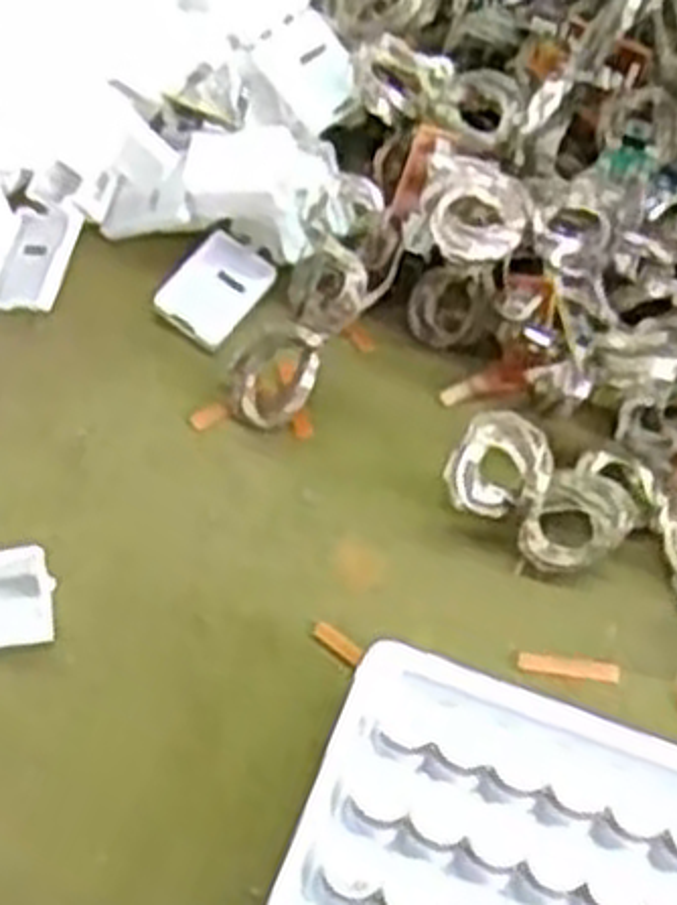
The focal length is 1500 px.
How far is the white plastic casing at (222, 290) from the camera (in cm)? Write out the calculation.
Edges: (251, 246), (177, 330)
Physical size ≈ 2.7 cm
Size in the image = √((251 - 177)² + (330 - 246)²) = 112 px
Depth = focal length × physical size / size in the image = 1500 × 2.7 / 112 = 36.2 cm
